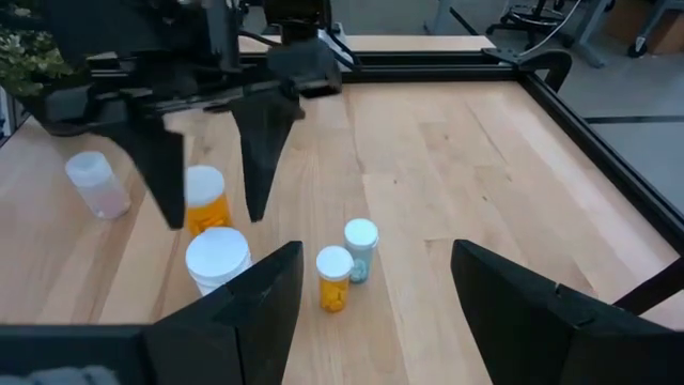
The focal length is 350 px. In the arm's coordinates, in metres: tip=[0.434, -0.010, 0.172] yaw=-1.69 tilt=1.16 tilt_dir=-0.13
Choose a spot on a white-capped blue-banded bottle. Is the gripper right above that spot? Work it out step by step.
White-capped blue-banded bottle: pixel (361, 236)
Spot straight below the gripper: below the picture
Offset right in the picture ≈ 0.006 m
Offset up in the picture ≈ 0.100 m
Picture right, in the arm's axes = (cos(yaw), sin(yaw)) = (cos(-1.69), sin(-1.69)) = (-0.119, -0.993)
Picture up, in the arm's axes = (-sin(yaw), cos(yaw)) = (0.993, -0.119)
Move = offset right · picture right + offset up · picture up = 0.006 · (-0.119, -0.993) + 0.100 · (0.993, -0.119) = (0.099, -0.018) m
Goal = tip + move = (0.434, -0.010) + (0.099, -0.018) = (0.533, -0.028) m
Distance to move = √(0.099² + (-0.018)²) = 0.101 m
Lined up (within 0.02 m)? 0.101 ≥ 0.02, so no
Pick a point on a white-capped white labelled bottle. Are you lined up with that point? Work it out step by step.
White-capped white labelled bottle: pixel (93, 178)
Spot straight below the gripper: below the picture
Offset right in the picture ≈ -0.229 m
Offset up in the picture ≈ 0.160 m
Picture right, in the arm's axes = (cos(yaw), sin(yaw)) = (cos(-1.69), sin(-1.69)) = (-0.119, -0.993)
Picture up, in the arm's axes = (-sin(yaw), cos(yaw)) = (0.993, -0.119)
Move = offset right · picture right + offset up · picture up = -0.229 · (-0.119, -0.993) + 0.160 · (0.993, -0.119) = (0.186, 0.208) m
Goal = tip + move = (0.434, -0.010) + (0.186, 0.208) = (0.620, 0.198) m
Distance to move = √(0.186² + 0.208²) = 0.279 m
Lined up (within 0.02 m)? 0.279 ≥ 0.02, so no
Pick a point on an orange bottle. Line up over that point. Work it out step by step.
Orange bottle: pixel (207, 214)
Spot straight below the gripper: below the picture
Offset right in the picture ≈ -0.121 m
Offset up in the picture ≈ 0.130 m
Picture right, in the arm's axes = (cos(yaw), sin(yaw)) = (cos(-1.69), sin(-1.69)) = (-0.119, -0.993)
Picture up, in the arm's axes = (-sin(yaw), cos(yaw)) = (0.993, -0.119)
Move = offset right · picture right + offset up · picture up = -0.121 · (-0.119, -0.993) + 0.130 · (0.993, -0.119) = (0.143, 0.105) m
Goal = tip + move = (0.434, -0.010) + (0.143, 0.105) = (0.577, 0.095) m
Distance to move = √(0.143² + 0.105²) = 0.177 m
Lined up before the move (within 0.02 m)? 0.177 ≥ 0.02, so no
